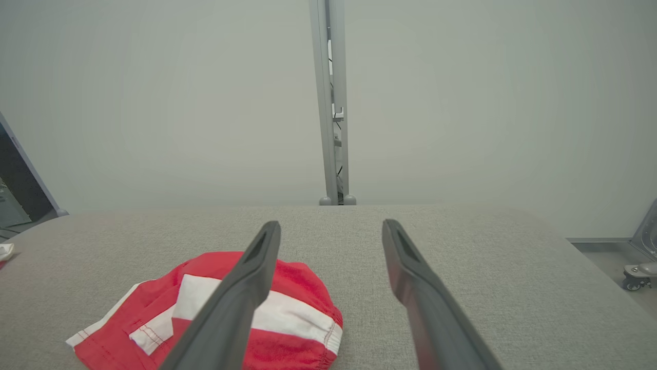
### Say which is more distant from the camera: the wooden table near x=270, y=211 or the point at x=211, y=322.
I don't see the wooden table anywhere in the frame.

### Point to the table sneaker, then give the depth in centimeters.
I don't see any table sneaker in this image.

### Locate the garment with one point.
x=302, y=319

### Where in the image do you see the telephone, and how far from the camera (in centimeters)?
I can't find the telephone in this picture.

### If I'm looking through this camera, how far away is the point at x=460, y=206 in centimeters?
Close to 47.2 cm.

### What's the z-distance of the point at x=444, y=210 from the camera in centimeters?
Approximately 45.8 cm.

